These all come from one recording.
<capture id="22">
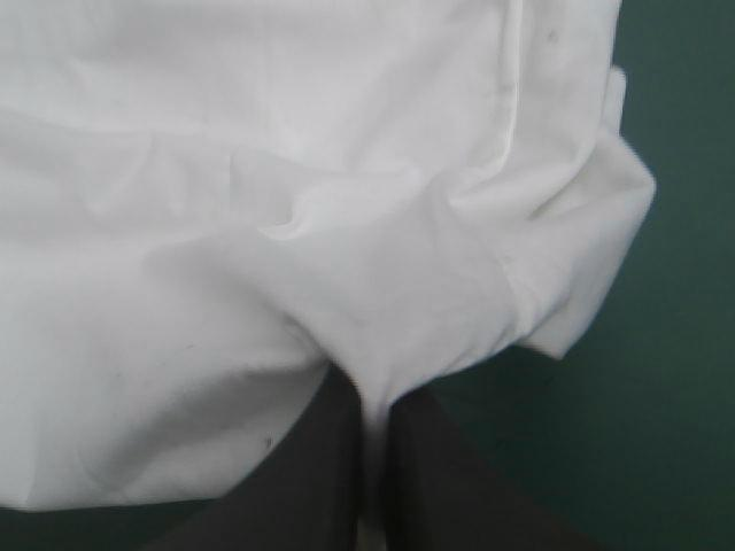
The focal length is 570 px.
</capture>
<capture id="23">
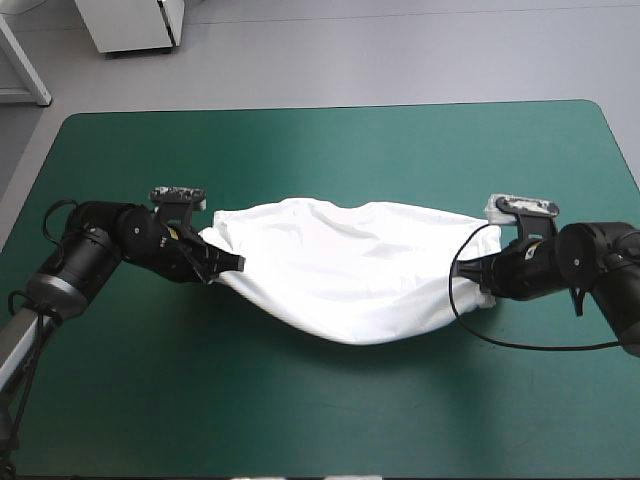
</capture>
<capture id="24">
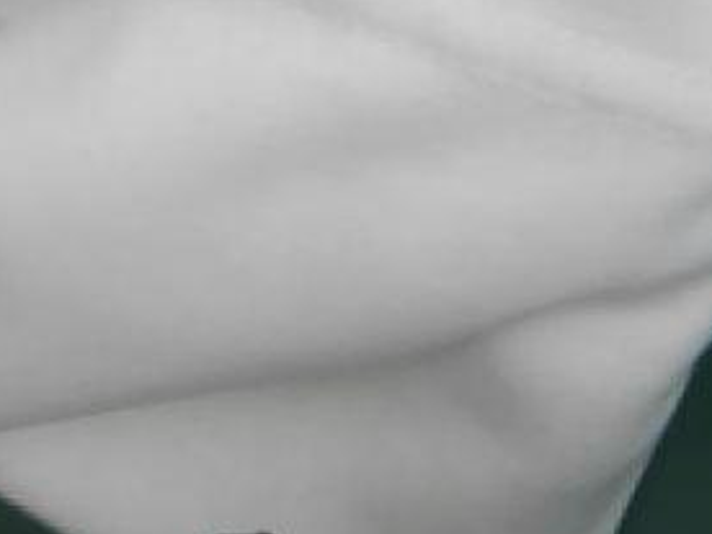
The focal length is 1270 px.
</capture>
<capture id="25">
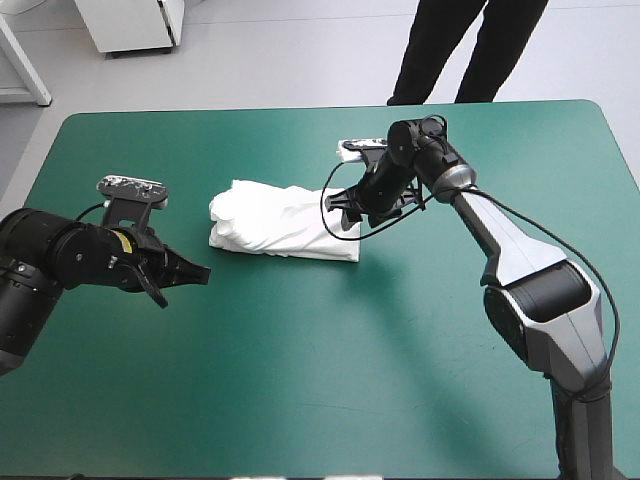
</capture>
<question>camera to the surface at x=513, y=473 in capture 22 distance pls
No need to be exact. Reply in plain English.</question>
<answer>Measured from the camera, the surface at x=513, y=473 in capture 22 is 24cm away.</answer>
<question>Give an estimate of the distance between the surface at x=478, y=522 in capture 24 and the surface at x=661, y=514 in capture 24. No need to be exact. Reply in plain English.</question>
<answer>Going straight from the surface at x=478, y=522 in capture 24 to the surface at x=661, y=514 in capture 24 covers 3cm.</answer>
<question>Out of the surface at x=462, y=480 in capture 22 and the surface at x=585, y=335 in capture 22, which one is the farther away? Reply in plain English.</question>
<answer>Checking the surface at x=462, y=480 in capture 22 against the surface at x=585, y=335 in capture 22, the farther from the camera turns out to be the surface at x=585, y=335 in capture 22.</answer>
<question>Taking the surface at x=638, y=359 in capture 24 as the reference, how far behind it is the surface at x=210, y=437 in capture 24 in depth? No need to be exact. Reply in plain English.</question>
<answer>Measured from the camera, the surface at x=210, y=437 in capture 24 sits behind the surface at x=638, y=359 in capture 24 by 3cm.</answer>
